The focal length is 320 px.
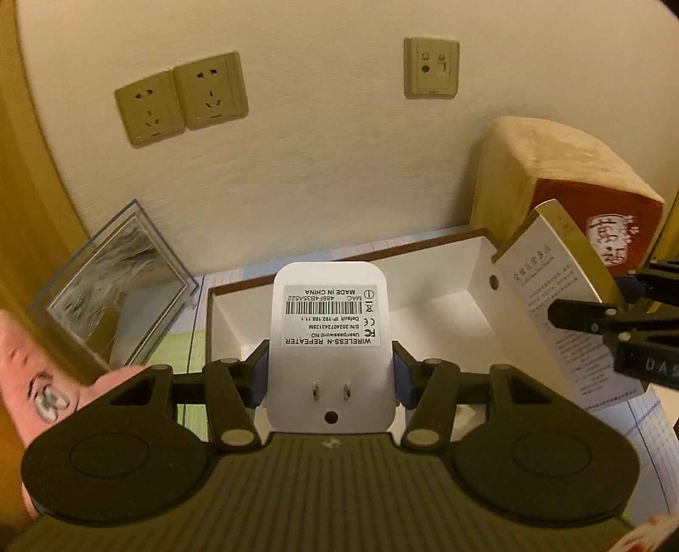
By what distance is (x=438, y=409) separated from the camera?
7.1 centimetres

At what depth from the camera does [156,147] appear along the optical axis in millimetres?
355

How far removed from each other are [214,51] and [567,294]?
0.424 m

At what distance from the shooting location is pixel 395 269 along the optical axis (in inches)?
14.50

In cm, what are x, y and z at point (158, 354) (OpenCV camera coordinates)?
(-25.1, 12.2, 39.9)

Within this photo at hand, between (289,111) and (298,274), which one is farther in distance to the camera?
(289,111)

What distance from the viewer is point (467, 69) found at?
0.361 meters

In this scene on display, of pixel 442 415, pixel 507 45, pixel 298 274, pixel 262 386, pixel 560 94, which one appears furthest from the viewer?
pixel 560 94

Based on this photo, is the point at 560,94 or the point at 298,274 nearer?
the point at 298,274

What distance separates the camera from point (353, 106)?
382mm

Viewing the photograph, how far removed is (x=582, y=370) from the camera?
0.157m

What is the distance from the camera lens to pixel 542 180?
256 mm

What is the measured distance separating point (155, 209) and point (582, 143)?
24.41 inches

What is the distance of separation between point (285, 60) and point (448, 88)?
231 millimetres

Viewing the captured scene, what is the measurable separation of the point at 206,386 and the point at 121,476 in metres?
0.043

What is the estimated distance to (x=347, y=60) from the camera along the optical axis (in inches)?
13.33

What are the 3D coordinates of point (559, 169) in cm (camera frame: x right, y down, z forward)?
(24.2, -10.7, 25.9)

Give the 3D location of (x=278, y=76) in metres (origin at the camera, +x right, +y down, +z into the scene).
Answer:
(-0.065, -0.240, 0.337)

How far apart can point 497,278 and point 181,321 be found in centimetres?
45.0

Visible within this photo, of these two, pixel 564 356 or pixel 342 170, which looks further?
pixel 342 170

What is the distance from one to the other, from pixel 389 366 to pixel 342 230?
0.401 metres

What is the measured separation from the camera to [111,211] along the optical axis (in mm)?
392

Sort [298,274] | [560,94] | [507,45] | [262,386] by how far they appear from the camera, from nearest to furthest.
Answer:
[262,386] → [298,274] → [507,45] → [560,94]
